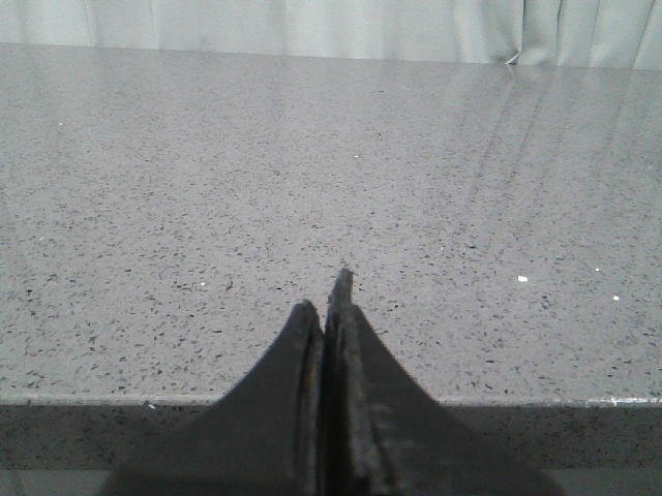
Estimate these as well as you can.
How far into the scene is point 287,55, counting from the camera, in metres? 0.75
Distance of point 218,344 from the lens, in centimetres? 21
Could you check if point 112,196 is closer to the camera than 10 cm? No
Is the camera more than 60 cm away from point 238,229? No
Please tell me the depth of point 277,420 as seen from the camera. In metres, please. 0.07
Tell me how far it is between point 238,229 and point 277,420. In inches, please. 9
